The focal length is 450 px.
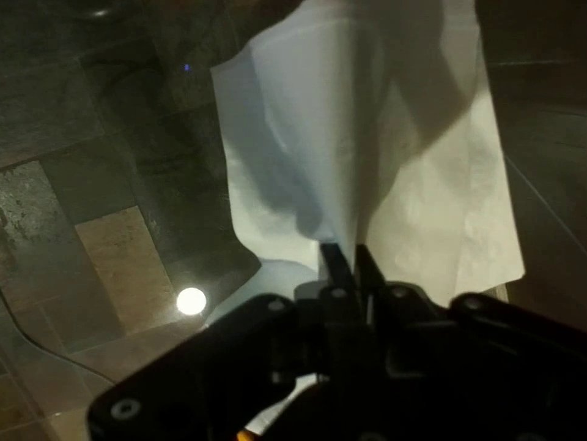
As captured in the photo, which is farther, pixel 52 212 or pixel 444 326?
pixel 52 212

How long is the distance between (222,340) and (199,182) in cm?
89.4

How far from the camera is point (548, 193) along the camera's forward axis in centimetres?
69.7

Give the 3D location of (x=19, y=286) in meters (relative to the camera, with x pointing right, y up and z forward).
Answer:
(-0.631, -0.152, 0.997)

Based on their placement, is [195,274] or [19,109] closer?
[19,109]

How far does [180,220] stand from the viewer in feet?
3.261

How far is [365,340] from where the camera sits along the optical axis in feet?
0.326

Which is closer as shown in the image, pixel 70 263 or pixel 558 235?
pixel 558 235

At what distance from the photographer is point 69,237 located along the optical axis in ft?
3.197

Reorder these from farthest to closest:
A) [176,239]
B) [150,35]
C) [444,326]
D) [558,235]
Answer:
[176,239]
[150,35]
[558,235]
[444,326]

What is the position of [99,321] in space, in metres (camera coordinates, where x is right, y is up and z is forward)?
(-0.469, -0.245, 1.054)

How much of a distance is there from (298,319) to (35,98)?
0.953 m

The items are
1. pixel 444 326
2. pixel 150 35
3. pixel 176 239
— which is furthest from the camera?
pixel 176 239

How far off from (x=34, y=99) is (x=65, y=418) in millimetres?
803

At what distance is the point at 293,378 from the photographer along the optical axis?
0.124 metres

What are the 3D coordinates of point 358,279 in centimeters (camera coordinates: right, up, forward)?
(2.0, -1.9, 14.2)

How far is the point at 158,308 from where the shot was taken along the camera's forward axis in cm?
106.3

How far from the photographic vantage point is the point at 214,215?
999mm

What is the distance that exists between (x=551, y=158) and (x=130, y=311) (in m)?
0.909

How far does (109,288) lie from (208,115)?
18.45 inches

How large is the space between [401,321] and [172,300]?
3.322 ft

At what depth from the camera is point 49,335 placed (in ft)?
3.443

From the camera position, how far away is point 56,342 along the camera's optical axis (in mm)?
1058
